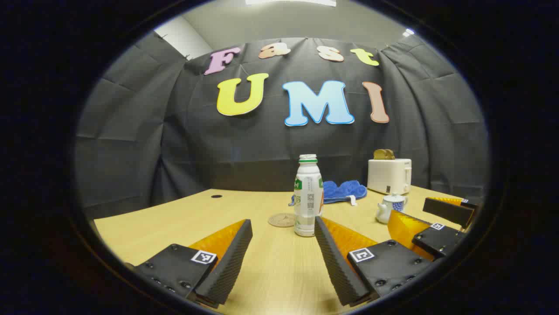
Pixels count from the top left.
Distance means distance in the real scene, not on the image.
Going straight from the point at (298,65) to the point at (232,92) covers 37 cm.
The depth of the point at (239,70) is 58 cm.
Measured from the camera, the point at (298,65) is 55 cm away.
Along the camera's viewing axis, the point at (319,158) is 57 cm out.
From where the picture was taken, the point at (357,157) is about 57 cm away.
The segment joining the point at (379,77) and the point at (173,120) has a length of 124 cm.
